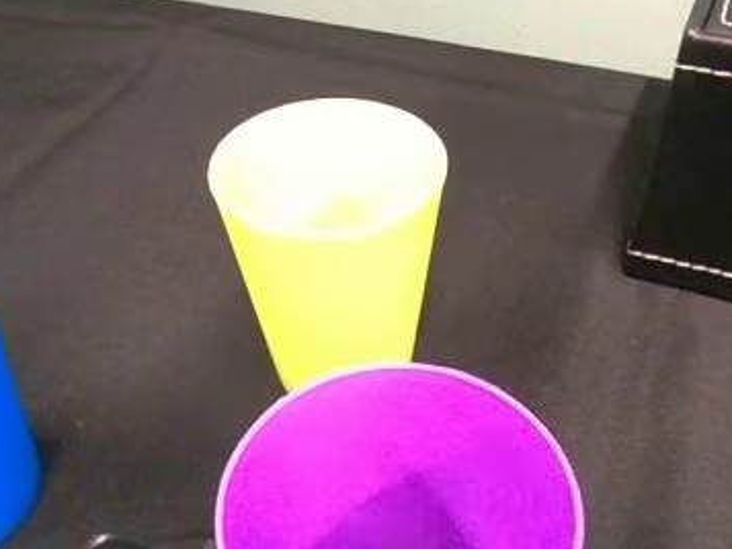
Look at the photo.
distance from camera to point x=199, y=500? 234 millimetres.
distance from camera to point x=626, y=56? 670 millimetres.
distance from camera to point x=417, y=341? 280 millimetres.
